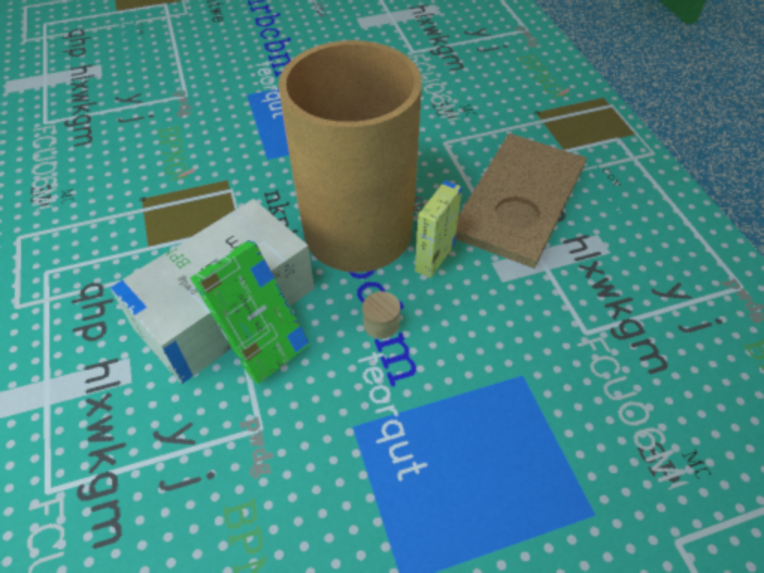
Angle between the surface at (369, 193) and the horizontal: 90°
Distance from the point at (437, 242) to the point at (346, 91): 5.2 inches
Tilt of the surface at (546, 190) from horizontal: 0°
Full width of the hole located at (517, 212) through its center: 1.5 inches
